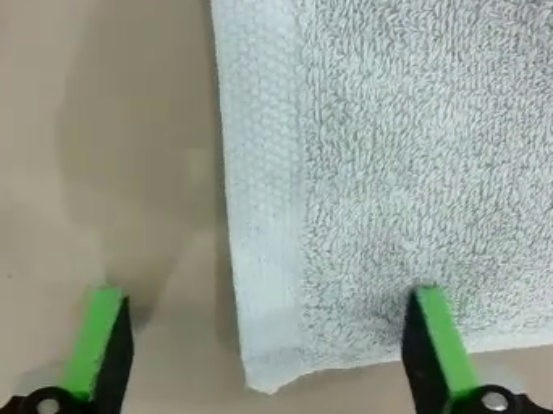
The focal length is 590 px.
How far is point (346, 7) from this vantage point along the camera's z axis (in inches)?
4.58

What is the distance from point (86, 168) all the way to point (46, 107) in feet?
0.06

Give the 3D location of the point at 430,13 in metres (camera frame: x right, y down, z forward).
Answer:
(0.033, -0.041, 0.117)

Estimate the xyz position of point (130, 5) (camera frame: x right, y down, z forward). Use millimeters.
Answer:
(-31, -42, 115)

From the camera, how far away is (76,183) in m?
0.13

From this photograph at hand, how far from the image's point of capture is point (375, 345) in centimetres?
15.9

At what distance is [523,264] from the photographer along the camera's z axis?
14.7 centimetres

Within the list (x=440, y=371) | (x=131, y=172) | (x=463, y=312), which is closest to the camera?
(x=440, y=371)

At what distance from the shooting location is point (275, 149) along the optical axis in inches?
5.15

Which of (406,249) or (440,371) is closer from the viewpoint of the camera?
(440,371)

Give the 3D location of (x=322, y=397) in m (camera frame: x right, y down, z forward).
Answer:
(0.014, 0.057, 0.168)

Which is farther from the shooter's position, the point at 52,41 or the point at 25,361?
the point at 25,361

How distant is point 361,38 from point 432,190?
0.04 m

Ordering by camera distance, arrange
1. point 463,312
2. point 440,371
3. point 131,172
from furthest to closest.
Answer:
point 463,312 → point 131,172 → point 440,371

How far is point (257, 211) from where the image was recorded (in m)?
0.14

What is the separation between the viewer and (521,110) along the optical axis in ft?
0.42

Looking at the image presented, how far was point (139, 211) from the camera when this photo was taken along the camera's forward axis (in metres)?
0.14

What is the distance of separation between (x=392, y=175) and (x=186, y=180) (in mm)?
48

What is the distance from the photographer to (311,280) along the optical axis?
14.8cm

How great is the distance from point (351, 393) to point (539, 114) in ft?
0.31

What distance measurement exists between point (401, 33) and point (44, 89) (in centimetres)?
8.0

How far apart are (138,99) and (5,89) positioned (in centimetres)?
3.2

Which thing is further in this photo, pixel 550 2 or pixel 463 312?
pixel 463 312
